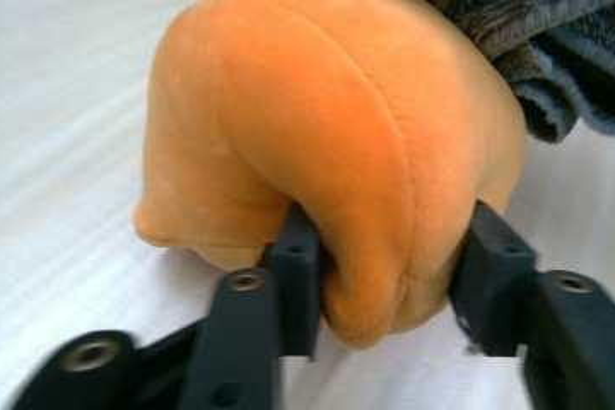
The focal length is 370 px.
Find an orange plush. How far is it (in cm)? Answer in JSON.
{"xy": [333, 128], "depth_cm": 7.2}
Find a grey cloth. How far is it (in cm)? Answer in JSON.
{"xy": [571, 69], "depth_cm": 13.3}
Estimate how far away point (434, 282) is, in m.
0.083
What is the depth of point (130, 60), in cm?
21.1
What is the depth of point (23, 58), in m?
0.196
